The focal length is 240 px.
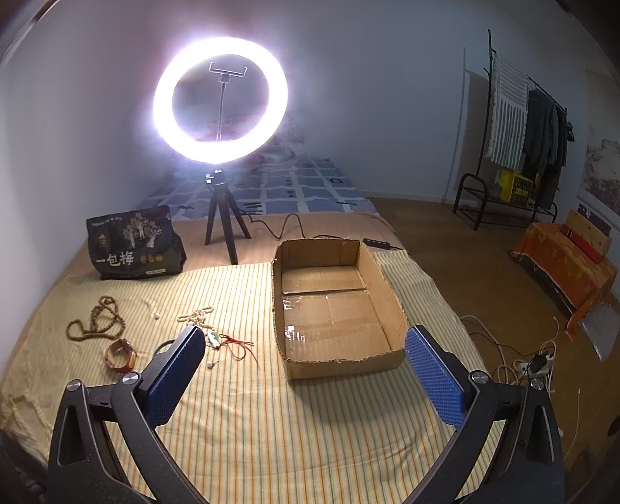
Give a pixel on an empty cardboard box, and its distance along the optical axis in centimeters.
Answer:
[337, 306], 39.4 centimeters

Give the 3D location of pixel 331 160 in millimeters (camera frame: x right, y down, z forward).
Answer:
(194, -722, 1669)

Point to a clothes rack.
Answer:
(515, 128)

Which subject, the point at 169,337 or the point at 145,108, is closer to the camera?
the point at 169,337

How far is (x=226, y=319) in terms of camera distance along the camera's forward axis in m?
0.37

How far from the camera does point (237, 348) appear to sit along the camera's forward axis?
0.32 metres

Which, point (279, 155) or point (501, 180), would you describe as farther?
point (501, 180)

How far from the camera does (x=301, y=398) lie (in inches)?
10.38

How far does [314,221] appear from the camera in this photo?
26.71 inches

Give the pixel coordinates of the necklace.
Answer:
(97, 322)

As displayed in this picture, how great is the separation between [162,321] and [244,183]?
82.1 centimetres

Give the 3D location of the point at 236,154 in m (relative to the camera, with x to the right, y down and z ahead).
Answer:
(-0.134, -0.204, 0.427)

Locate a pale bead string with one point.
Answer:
(196, 315)

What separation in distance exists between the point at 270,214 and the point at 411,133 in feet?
4.97

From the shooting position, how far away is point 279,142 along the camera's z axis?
43.86 inches

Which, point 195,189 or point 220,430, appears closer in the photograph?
point 220,430

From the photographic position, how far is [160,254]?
0.42 meters

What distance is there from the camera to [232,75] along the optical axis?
32.8cm

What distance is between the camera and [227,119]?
0.39 meters

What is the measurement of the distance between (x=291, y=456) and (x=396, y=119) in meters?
1.96

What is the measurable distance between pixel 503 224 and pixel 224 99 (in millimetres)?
2293

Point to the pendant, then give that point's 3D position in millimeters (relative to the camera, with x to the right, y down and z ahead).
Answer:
(233,343), at (-107, 128, 329)

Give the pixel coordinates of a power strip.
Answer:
(524, 371)
